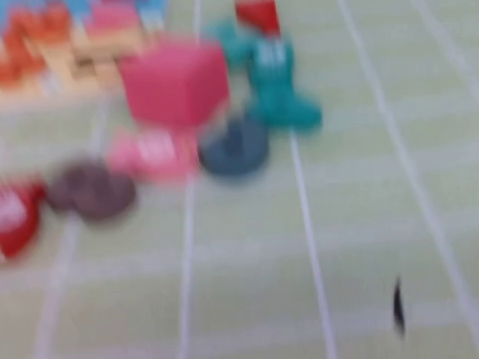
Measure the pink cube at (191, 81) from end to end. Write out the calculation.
Actual size ≈ 5.2 cm
Edge pixels: (127, 97), (226, 73)
Apparent size = √((226 − 127)² + (97 − 73)²) = 102 px
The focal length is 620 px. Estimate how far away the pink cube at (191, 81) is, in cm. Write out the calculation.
Distance = focal length × actual size ÷ apparent size = 620 × 5.2 ÷ 102 = 31.6 cm
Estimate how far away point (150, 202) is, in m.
0.28
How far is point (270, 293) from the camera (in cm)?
23.3
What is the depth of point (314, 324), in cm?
22.1
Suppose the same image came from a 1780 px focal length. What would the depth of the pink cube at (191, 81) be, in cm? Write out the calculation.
Distance = focal length × actual size ÷ apparent size = 1780 × 5.2 ÷ 102 = 90.7 cm
